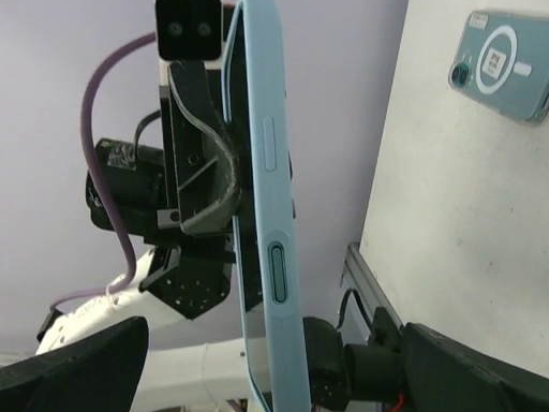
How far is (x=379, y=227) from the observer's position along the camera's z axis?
598 millimetres

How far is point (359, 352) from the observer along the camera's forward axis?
45.4 cm

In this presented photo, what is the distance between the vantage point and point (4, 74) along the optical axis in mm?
553

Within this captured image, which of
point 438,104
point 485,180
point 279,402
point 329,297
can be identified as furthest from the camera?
point 329,297

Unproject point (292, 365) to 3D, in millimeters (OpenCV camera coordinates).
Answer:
(6, 51, 136)

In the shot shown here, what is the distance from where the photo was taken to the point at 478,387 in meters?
0.09

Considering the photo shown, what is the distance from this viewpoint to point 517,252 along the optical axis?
1.014ft

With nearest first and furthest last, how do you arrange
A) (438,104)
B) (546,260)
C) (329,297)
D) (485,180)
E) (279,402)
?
(279,402) < (546,260) < (485,180) < (438,104) < (329,297)

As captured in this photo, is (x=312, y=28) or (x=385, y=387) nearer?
(x=385, y=387)

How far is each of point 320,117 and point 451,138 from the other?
0.23 metres

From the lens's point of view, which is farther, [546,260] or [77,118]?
[77,118]

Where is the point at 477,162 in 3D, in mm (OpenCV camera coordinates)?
(179, -38, 371)

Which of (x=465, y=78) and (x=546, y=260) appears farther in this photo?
(x=465, y=78)

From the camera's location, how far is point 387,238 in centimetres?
56.2

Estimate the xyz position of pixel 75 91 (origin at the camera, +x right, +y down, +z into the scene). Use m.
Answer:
(-0.271, -0.155, 0.568)

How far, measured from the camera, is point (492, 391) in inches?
3.29

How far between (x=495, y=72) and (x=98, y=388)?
36.1 centimetres

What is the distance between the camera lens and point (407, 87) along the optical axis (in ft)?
1.76

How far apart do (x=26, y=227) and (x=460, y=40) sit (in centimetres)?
64.3

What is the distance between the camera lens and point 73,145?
1.965 feet

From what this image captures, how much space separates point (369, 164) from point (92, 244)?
0.45 m

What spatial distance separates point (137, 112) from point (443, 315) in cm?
46.5

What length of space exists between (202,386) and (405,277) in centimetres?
26.0
